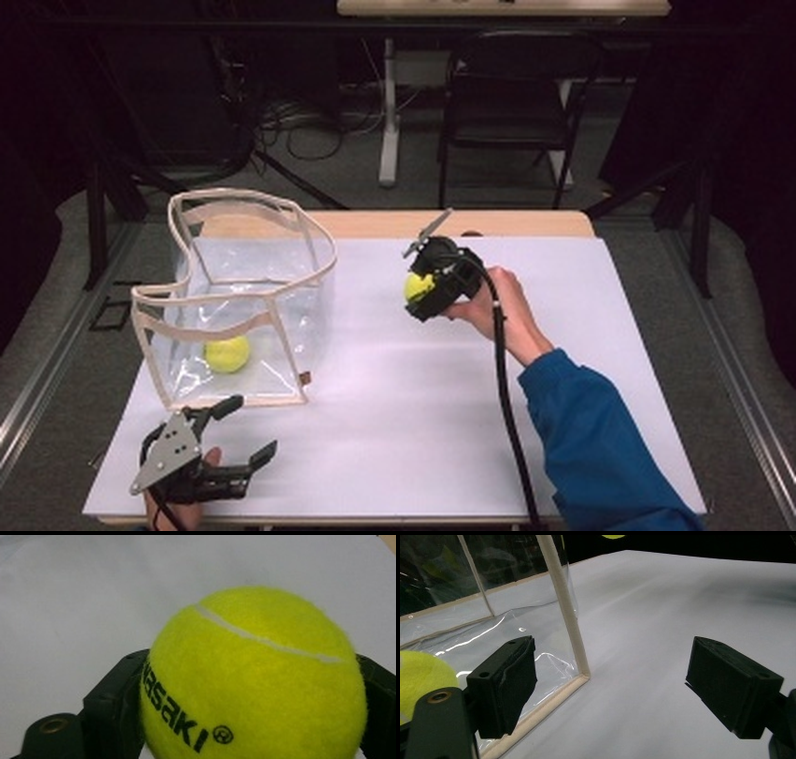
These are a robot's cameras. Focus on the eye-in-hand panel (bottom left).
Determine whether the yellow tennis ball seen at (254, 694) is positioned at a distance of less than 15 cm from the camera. yes
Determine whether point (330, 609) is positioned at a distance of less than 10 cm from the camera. no
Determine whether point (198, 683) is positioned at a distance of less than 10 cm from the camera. yes
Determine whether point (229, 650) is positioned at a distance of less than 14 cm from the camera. yes
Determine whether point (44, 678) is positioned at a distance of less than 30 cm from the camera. yes
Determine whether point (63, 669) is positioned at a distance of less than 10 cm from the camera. no
